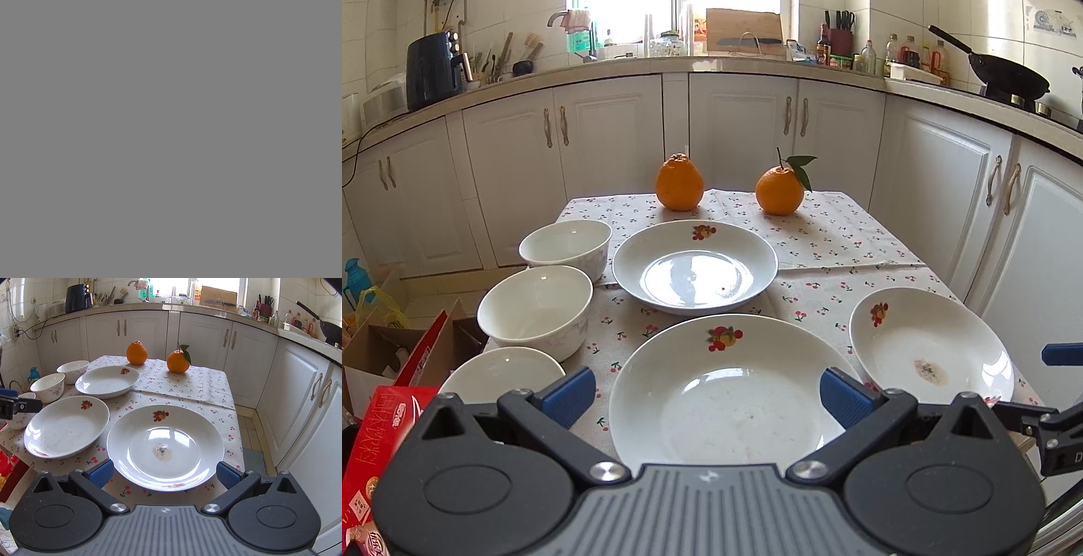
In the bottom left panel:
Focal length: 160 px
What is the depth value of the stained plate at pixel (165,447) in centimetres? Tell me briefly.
About 26.5 centimeters from the camera.
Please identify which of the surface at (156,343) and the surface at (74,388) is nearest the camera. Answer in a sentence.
The surface at (74,388) is in front.
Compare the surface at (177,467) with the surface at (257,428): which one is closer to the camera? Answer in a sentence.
That's the surface at (177,467).
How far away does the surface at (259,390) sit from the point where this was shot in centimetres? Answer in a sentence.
It's 114.8 centimeters away.
